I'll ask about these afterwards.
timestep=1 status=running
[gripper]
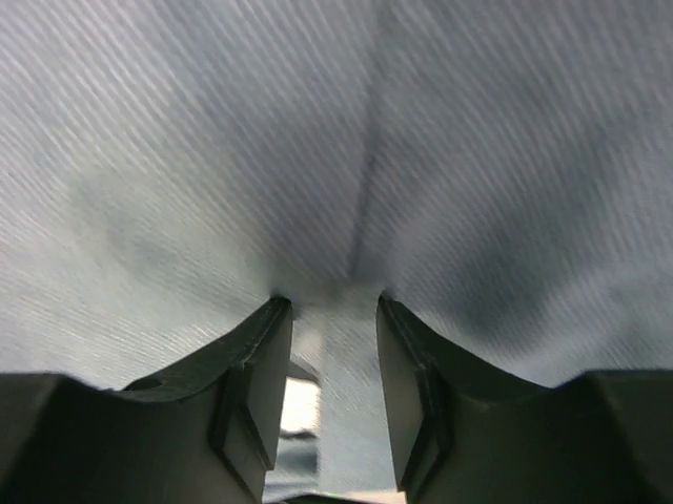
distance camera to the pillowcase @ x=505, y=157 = 10.1 centimetres
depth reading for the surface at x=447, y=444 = 6.2 centimetres
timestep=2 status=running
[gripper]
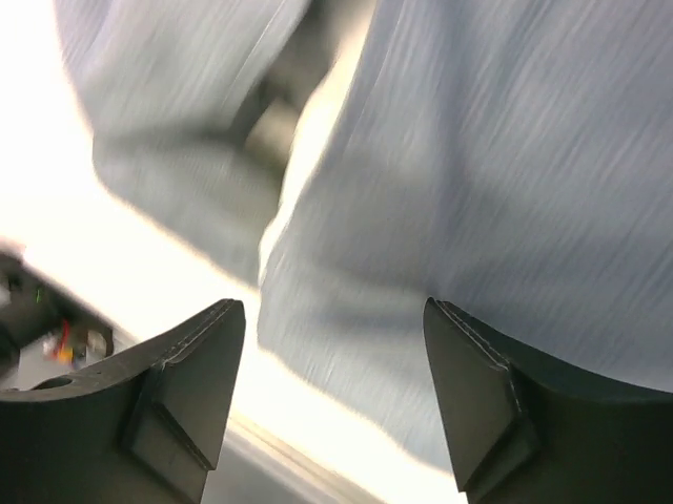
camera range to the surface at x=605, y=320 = 12.4 centimetres
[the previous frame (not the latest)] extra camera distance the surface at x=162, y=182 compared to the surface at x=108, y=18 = 2.8 centimetres
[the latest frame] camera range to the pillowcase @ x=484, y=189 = 12.1 centimetres
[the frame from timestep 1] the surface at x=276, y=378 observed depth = 11.5 centimetres
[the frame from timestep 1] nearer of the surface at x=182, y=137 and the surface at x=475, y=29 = The surface at x=475, y=29
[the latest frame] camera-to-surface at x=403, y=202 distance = 13.3 centimetres
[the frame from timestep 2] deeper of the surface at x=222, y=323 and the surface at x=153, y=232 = The surface at x=153, y=232
